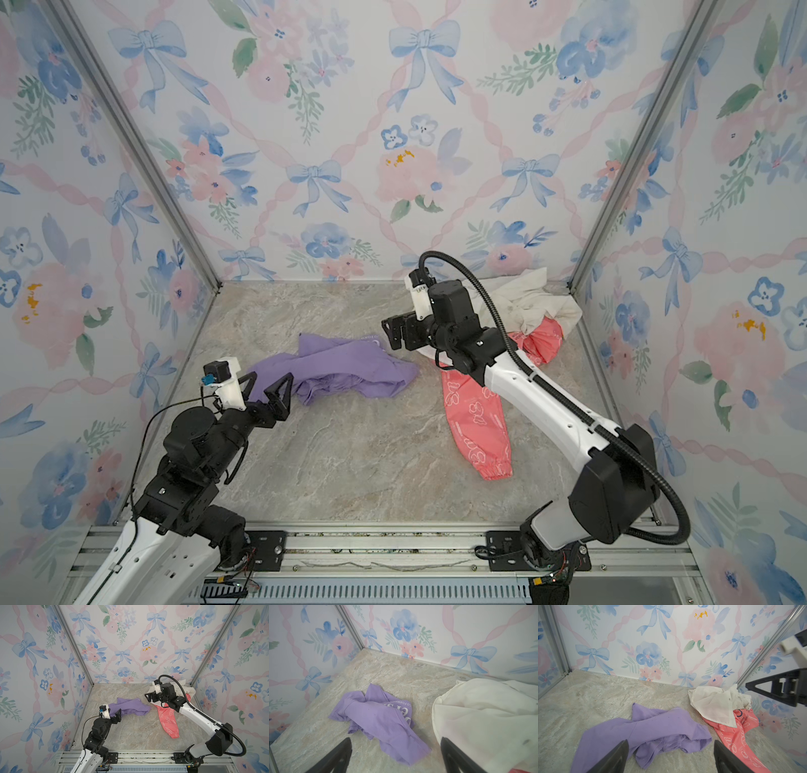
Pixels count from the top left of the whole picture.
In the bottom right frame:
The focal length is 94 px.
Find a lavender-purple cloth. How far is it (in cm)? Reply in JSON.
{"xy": [654, 728], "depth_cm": 28.4}
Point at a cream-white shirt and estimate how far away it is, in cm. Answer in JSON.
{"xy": [712, 703], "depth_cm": 46.5}
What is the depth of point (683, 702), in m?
0.557
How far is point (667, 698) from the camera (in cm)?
53.6
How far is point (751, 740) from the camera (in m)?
0.496
